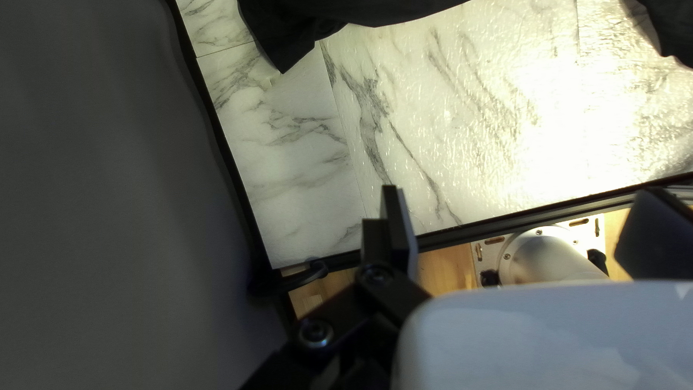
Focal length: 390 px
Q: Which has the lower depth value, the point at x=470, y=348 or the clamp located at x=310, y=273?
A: The point at x=470, y=348
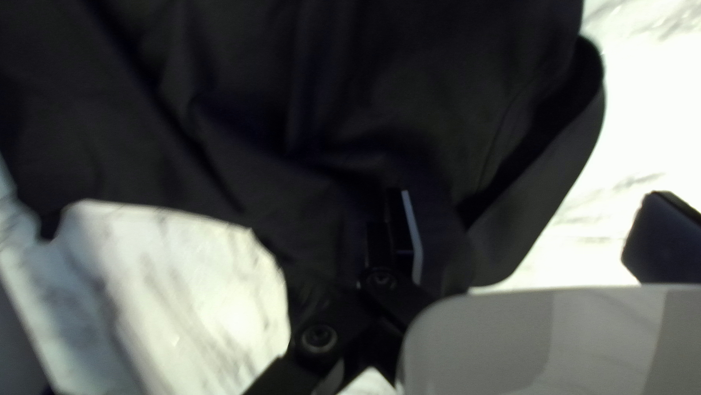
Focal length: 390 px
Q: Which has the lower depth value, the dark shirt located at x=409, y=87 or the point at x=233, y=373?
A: The dark shirt located at x=409, y=87
